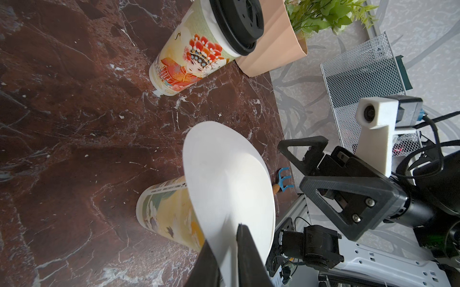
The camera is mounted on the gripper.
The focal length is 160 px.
Prompt: Along the approach vector, what's the offset from the TCP to the black lid at pixel (238, 16)? Give it in centimeters. No need to be exact.
Response: approx. 14 cm

Prompt: Gripper needs to face the black lid at pixel (238, 16). What's the shift across and up/down? Give it in centimeters. No need to be exact.
Response: 1 cm right, 12 cm up

Prompt: How far would my fingertips travel in a straight line to get to the white leak-proof paper at pixel (218, 203)? Give it in centimeters. No need to be exact.
Response: approx. 2 cm

